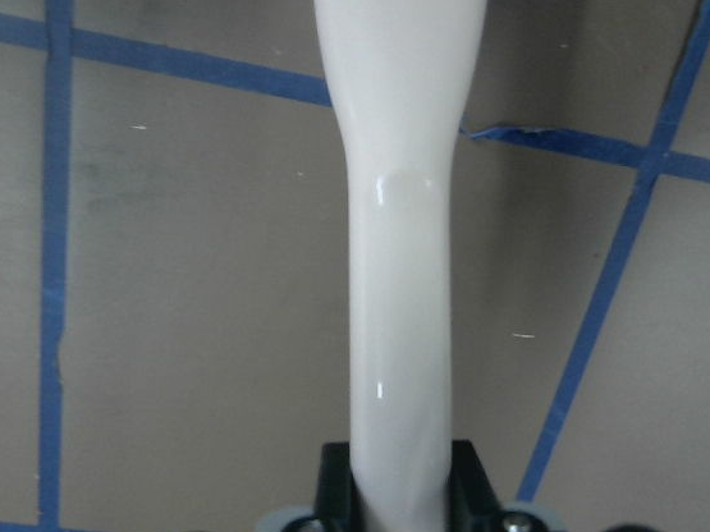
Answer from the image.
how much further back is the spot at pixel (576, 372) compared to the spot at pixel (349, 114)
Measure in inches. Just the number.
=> 6.1
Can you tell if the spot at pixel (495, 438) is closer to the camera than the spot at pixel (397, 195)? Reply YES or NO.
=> NO.
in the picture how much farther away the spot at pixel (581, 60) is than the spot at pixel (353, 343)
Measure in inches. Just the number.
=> 3.7
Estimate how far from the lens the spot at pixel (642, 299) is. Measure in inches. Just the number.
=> 10.7
